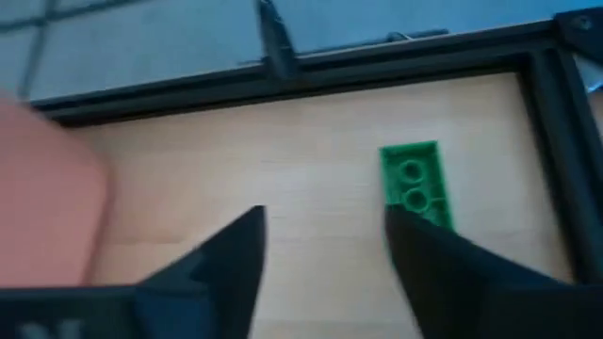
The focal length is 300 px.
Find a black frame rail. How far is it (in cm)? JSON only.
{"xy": [311, 70], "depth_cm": 19.7}
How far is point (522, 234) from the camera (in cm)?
14.7
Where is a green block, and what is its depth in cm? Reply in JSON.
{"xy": [414, 184], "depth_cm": 16.1}
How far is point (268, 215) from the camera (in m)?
0.184
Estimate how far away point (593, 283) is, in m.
0.132
